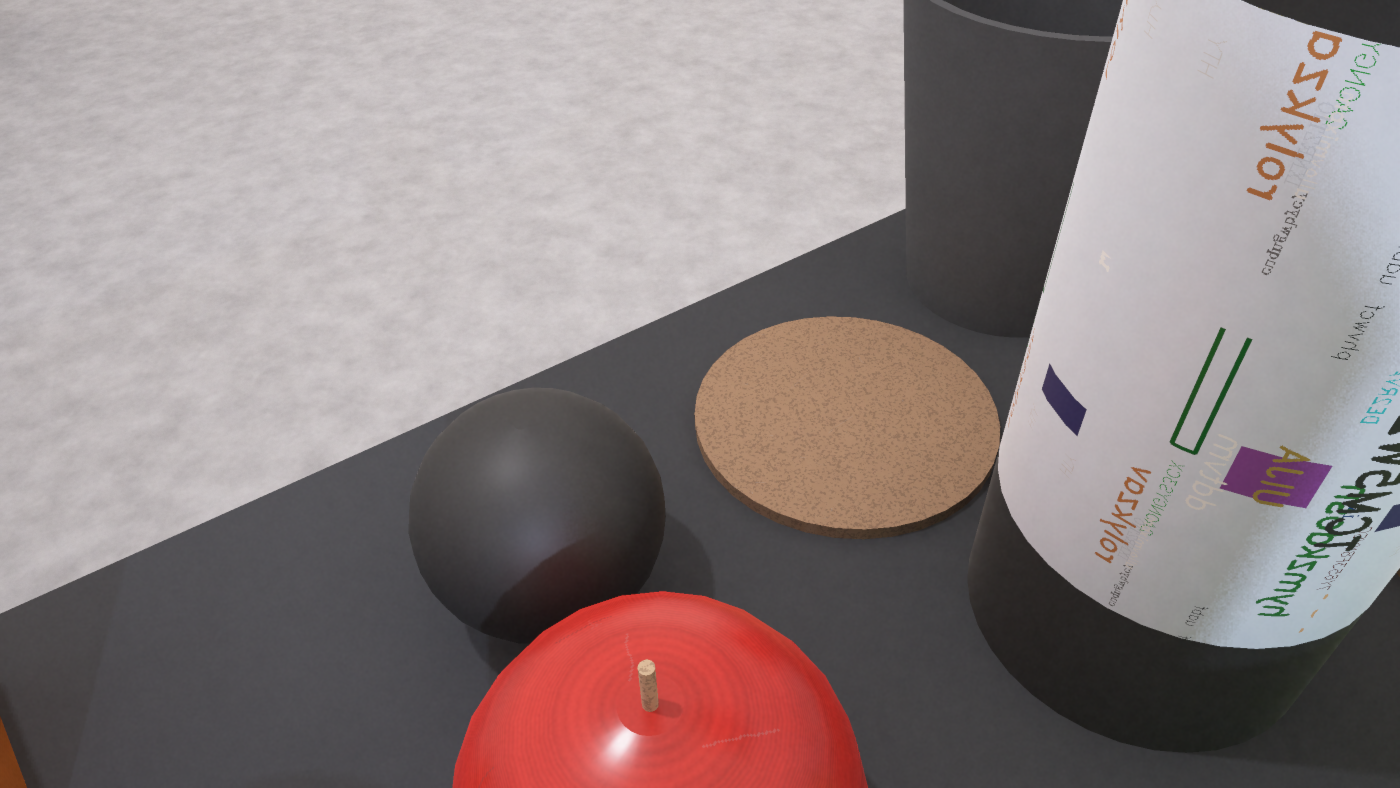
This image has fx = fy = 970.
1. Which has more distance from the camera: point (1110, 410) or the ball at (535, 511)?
ball at (535, 511)
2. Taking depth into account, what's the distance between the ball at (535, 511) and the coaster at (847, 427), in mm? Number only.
110
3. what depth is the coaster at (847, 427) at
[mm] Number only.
271
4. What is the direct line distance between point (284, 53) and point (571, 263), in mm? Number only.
1281
